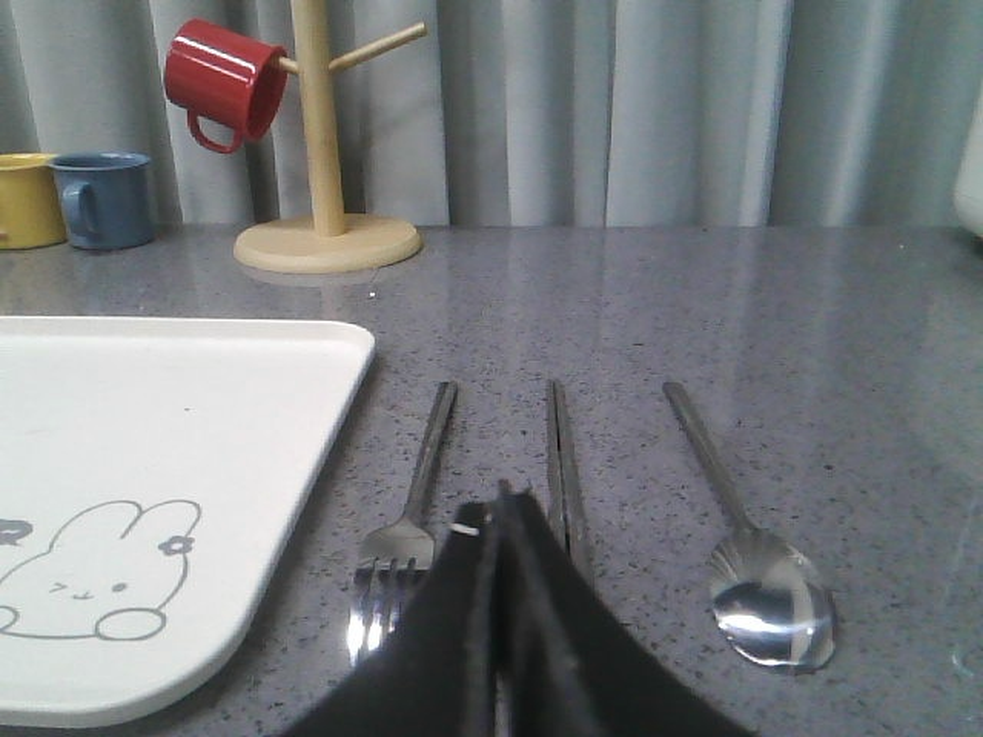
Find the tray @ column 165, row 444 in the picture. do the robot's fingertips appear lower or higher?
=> lower
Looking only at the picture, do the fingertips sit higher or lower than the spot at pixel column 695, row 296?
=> lower
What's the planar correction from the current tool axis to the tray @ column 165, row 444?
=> 143 mm left, 82 mm down
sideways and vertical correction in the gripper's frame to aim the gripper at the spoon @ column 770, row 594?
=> 85 mm right, 84 mm down
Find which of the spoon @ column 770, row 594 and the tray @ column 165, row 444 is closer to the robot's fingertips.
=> spoon
